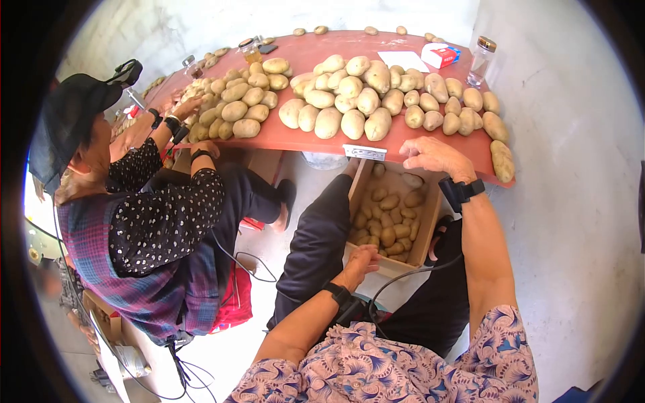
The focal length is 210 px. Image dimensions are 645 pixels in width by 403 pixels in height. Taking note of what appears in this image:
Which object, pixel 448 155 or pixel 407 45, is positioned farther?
pixel 407 45

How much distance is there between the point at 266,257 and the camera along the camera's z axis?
817 mm

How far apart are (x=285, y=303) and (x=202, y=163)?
38.9cm

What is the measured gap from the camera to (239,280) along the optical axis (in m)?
0.563

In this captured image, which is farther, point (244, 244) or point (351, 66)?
point (244, 244)

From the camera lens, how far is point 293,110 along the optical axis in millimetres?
482

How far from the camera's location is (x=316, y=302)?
1.174ft

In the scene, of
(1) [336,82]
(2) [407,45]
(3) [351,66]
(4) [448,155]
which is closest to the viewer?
(4) [448,155]

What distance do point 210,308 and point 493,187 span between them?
0.896 meters

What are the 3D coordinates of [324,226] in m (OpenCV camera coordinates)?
(-0.040, 0.042, 0.481)

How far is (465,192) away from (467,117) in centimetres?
27.8

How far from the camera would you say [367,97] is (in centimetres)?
41.5

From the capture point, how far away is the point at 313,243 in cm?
46.3

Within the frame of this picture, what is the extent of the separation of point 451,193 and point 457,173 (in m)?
0.053

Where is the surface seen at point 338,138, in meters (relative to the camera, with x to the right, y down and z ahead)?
(-0.007, -0.173, 0.493)

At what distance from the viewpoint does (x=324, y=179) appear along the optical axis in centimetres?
88.8

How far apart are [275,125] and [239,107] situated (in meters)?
0.119

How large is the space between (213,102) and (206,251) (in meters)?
0.506

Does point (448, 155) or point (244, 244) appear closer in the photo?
point (448, 155)

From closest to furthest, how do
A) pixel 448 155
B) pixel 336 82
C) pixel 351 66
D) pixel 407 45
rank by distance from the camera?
pixel 448 155 → pixel 351 66 → pixel 336 82 → pixel 407 45

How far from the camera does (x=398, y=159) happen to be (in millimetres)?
474

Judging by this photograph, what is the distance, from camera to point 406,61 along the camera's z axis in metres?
0.585

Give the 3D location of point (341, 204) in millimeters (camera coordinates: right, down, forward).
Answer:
(0, -11, 550)
